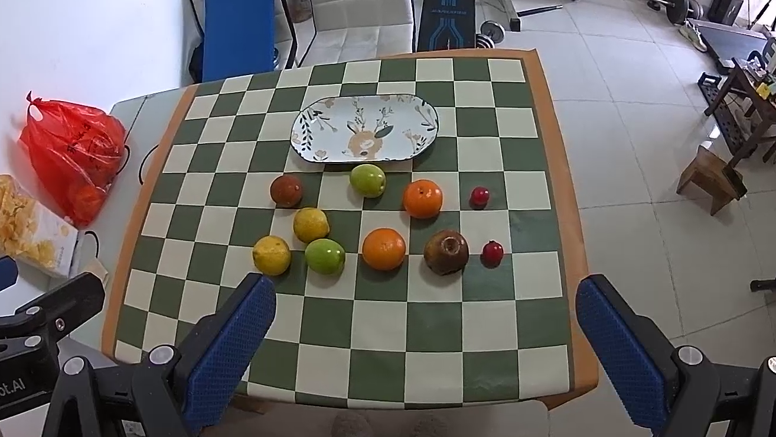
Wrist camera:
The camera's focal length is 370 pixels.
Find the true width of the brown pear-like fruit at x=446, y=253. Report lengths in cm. It measures about 6.5 cm.
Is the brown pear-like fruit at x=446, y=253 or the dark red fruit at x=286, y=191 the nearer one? The brown pear-like fruit is nearer the lens.
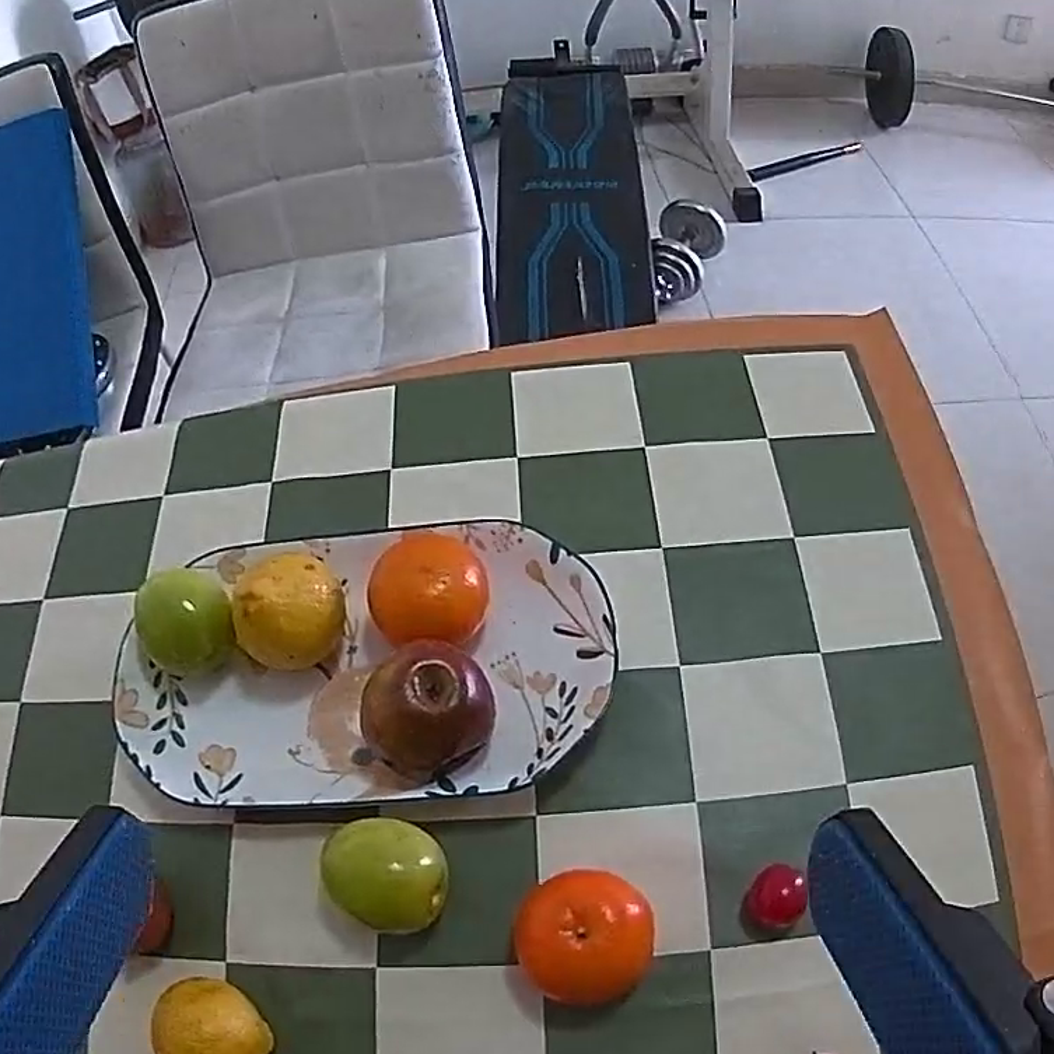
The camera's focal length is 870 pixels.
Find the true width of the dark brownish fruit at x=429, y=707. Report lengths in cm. It measures about 6.4 cm.
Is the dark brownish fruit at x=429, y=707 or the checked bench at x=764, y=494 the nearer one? The dark brownish fruit is nearer the lens.
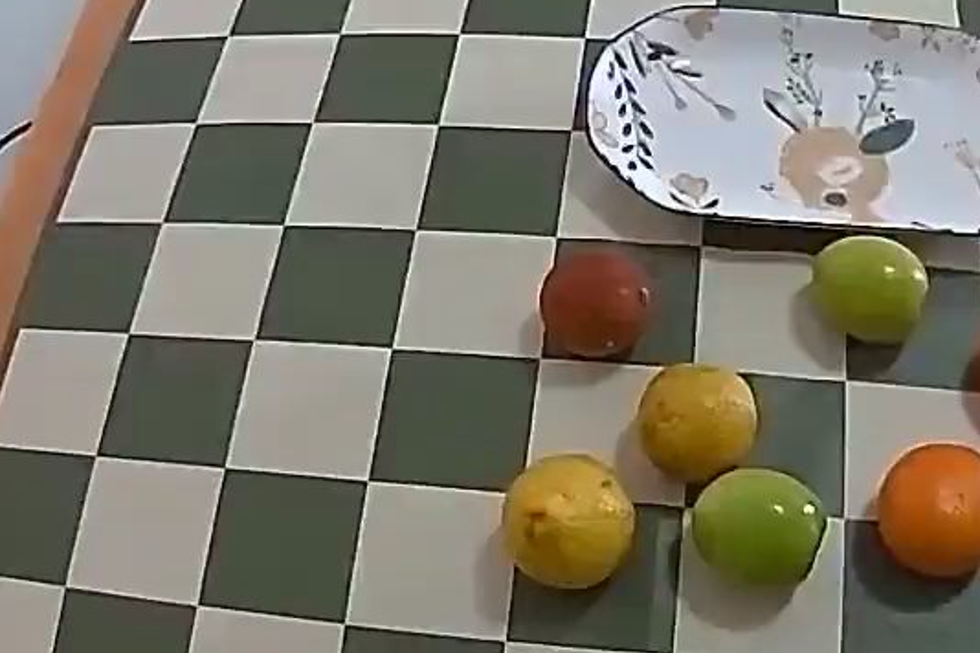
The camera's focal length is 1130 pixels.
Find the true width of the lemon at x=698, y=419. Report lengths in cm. It measures about 6.0 cm.
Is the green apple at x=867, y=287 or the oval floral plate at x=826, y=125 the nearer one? The green apple is nearer the lens.
